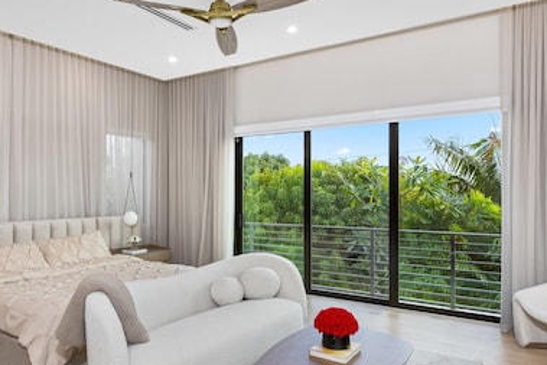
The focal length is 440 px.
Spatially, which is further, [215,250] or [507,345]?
[215,250]

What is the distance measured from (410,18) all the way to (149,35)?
247cm

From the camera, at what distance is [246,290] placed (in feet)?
12.1

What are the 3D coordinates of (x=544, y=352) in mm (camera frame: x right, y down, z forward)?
(2189, 1393, 3747)

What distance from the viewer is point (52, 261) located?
4.16 metres

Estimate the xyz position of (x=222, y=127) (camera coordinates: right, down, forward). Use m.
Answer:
(-0.71, -0.75, 5.94)

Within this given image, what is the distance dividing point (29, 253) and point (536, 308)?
4444 mm

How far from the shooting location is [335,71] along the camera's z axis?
5.25 metres

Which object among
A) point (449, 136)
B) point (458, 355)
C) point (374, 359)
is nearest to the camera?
point (374, 359)

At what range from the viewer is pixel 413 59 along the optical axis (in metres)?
4.81

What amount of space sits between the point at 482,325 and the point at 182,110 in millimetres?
4582

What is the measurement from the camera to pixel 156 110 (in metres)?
6.35

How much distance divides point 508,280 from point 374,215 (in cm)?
147

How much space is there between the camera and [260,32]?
14.3 feet

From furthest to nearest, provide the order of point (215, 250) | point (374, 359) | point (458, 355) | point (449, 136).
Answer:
1. point (215, 250)
2. point (449, 136)
3. point (458, 355)
4. point (374, 359)

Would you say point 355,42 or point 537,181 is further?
point 355,42

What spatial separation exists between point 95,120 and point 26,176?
1.19 meters

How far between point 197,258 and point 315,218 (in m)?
1.79

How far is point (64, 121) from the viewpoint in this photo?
16.4 feet

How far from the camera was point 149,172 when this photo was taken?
243 inches

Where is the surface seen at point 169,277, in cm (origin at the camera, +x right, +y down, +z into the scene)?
(-79, 71, 318)

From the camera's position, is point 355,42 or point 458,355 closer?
point 458,355

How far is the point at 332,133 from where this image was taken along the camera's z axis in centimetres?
545
